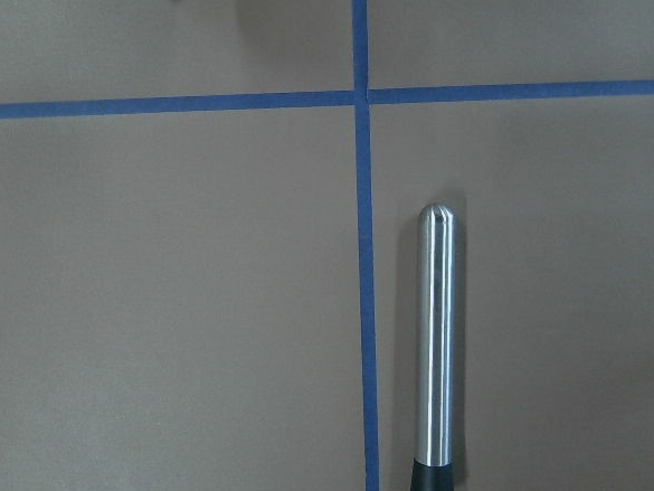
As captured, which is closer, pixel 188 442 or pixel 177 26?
pixel 177 26

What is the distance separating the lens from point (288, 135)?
35.2 cm

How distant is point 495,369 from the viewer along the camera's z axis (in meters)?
0.36

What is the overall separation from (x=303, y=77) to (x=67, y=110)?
16.1 centimetres

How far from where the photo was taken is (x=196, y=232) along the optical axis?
358 millimetres

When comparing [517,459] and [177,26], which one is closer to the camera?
[177,26]

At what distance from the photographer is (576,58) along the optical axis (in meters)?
0.35

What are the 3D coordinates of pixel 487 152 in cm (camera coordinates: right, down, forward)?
(10.8, -6.2, 35.2)

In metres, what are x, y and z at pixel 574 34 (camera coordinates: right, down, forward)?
(0.163, -0.139, 0.346)

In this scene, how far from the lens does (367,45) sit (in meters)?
0.35

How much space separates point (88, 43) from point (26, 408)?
0.26 m

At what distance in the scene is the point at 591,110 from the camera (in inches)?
13.77

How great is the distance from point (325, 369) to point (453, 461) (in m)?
0.11

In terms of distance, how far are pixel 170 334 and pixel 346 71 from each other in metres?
0.22

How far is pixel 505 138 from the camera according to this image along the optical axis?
13.84 inches

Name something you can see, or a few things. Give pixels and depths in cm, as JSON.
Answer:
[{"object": "steel muddler", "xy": [435, 341], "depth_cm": 34.8}]

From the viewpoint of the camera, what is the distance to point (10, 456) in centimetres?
37.1
